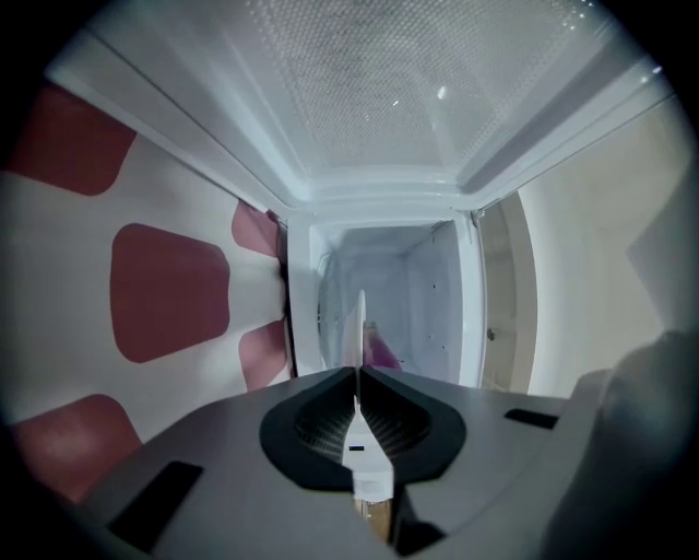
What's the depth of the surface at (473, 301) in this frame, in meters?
About 0.175 m
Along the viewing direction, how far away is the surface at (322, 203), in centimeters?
About 15.1 cm
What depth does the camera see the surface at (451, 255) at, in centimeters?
About 19.4 cm
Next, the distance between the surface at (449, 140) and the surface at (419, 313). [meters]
About 0.341 m
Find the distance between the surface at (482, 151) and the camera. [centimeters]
About 8.1 cm
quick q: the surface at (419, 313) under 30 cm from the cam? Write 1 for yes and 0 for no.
0
